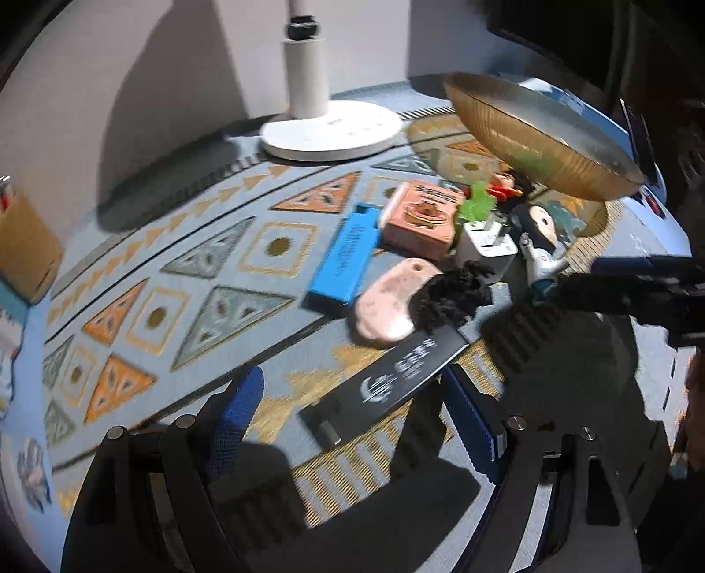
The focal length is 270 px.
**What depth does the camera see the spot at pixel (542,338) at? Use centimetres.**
Maybe 13.0 centimetres.

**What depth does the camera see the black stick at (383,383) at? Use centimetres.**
Maybe 11.3 centimetres.

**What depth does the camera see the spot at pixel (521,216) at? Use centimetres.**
Maybe 14.0 centimetres.

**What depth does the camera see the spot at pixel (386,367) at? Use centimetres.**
Maybe 11.7 centimetres.

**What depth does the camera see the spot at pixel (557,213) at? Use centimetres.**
Maybe 16.6 centimetres.

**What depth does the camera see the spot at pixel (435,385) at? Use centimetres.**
Maybe 12.2 centimetres.

